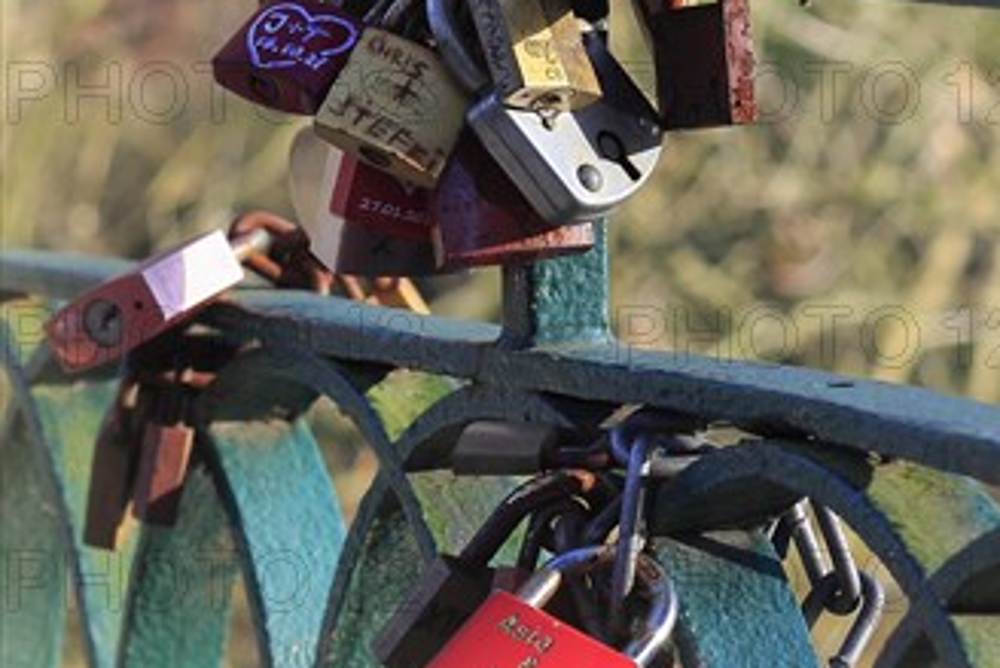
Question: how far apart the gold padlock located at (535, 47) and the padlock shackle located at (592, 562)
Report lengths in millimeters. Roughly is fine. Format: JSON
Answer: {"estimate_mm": 122}

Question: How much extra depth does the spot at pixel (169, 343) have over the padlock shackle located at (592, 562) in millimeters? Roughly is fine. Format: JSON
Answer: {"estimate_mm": 198}

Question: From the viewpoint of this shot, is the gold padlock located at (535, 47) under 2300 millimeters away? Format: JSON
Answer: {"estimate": true}

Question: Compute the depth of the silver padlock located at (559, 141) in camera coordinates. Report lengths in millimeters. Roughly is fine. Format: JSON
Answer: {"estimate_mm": 1027}

